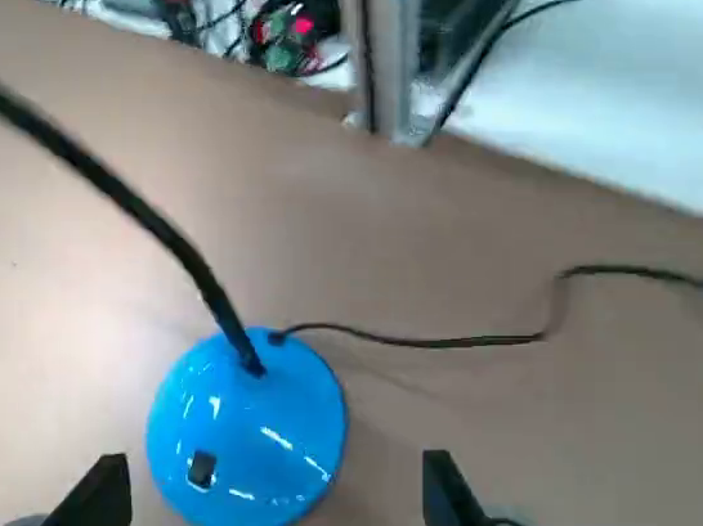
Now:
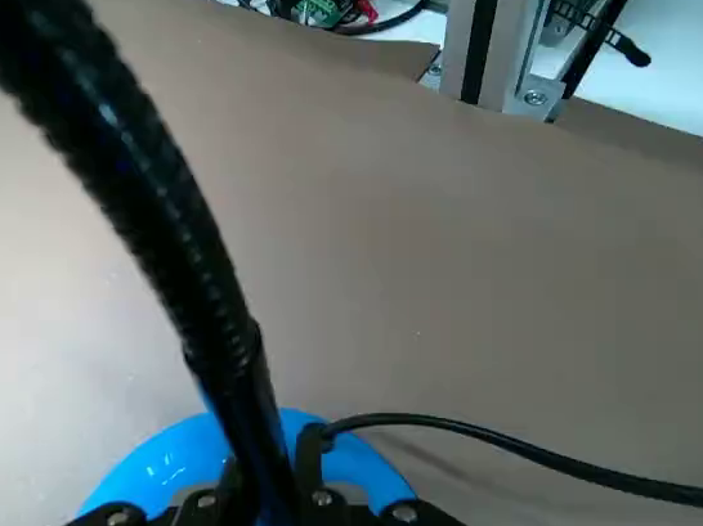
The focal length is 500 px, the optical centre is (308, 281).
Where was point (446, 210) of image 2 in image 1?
[353, 209]
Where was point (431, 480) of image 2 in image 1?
[335, 358]
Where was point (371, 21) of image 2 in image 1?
[317, 66]
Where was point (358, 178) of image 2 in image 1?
[302, 190]
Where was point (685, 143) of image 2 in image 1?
[499, 161]
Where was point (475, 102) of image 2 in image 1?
[377, 133]
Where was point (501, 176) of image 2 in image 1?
[388, 186]
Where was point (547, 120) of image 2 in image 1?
[422, 145]
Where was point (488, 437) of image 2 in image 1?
[363, 335]
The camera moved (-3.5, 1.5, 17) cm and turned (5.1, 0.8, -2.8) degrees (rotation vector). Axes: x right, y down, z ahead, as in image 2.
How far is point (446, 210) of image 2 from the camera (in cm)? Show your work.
Same point in image 1: (353, 209)
Lens distortion: small
Corrected for the turn = (353, 209) rotated by (-5.1, -0.8, 2.8) degrees = (348, 256)
Parallax in x = 348 - 446 = -98 px
Pixels from centre = 348 - 308 = 40 px
Depth = (focal length · move right - pixels from centre · move ahead) / parallax = (500 · (-3.5) - 40 · 17) / (-98) = (-1750 - 680) / (-98) = -2430 / (-98) = 24.8 cm
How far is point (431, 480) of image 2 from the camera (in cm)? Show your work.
Same point in image 1: (335, 358)
Lens distortion: small
Corrected for the turn = (335, 358) rotated by (-5.1, -0.8, 2.8) degrees = (323, 405)
Parallax in x = 323 - 431 = -108 px
Pixels from centre = 323 - 308 = 15 px
Depth = (focal length · move right - pixels from centre · move ahead) / parallax = (500 · (-3.5) - 15 · 17) / (-108) = (-1750 - 255) / (-108) = -2005 / (-108) = 18.6 cm
